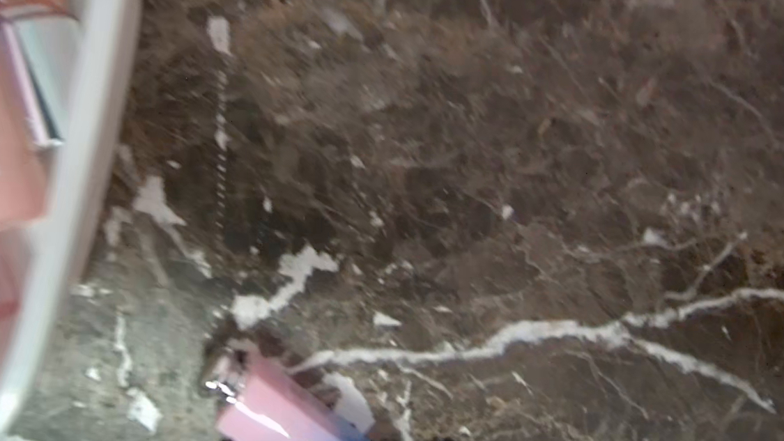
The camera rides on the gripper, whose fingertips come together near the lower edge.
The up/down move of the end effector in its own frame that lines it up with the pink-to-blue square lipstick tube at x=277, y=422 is 0.048 m down.
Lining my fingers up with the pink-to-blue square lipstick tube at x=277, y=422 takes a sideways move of 0.018 m left.
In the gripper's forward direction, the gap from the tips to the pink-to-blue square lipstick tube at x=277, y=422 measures 0.036 m.
